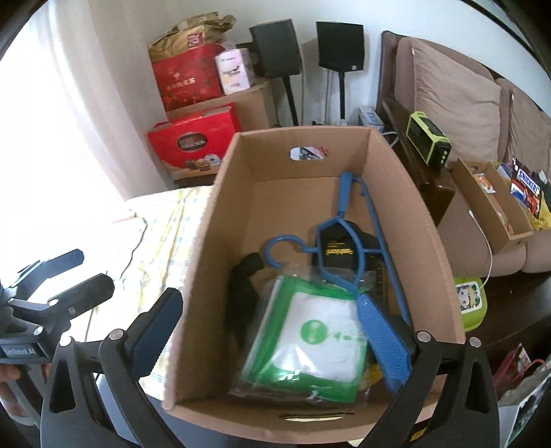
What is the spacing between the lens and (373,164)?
12.46 inches

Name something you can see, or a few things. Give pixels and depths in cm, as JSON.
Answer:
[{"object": "cardboard box", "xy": [310, 213], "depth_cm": 34.1}, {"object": "black pouch", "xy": [341, 247], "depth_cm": 28.4}]

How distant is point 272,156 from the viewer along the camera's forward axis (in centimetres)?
36.3

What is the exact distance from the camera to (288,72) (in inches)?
24.11

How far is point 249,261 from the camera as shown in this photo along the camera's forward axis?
264 mm

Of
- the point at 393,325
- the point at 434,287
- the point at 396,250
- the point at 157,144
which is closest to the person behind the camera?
the point at 393,325

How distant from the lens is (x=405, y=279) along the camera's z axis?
8.37 inches

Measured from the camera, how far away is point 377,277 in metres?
0.251

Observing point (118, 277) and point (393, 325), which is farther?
point (118, 277)

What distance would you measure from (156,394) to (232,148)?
1.237ft

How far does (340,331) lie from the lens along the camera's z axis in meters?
0.197

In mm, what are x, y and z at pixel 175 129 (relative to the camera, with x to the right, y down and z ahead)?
(-317, -332, 604)

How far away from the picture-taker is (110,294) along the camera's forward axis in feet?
0.357

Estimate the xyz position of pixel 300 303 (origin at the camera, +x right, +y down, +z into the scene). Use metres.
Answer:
(0.035, 0.085, 0.230)

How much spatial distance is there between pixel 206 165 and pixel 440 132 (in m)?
0.757

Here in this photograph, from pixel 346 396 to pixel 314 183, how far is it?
343mm

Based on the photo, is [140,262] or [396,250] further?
[140,262]

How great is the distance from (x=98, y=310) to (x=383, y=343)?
17.85 inches
